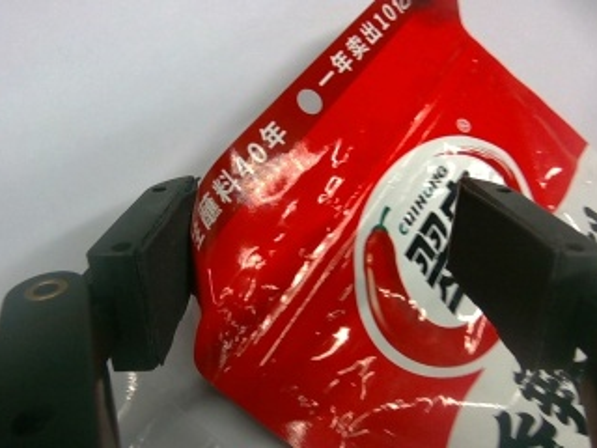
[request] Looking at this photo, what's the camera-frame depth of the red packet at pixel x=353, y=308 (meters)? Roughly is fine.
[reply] 0.12m
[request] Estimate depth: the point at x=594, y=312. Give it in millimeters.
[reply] 73mm
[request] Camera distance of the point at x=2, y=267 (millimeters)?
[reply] 109mm
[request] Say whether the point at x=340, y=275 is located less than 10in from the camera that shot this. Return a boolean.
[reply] true
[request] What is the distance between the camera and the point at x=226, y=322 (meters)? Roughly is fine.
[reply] 0.10m
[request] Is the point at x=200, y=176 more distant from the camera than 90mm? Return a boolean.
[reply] true
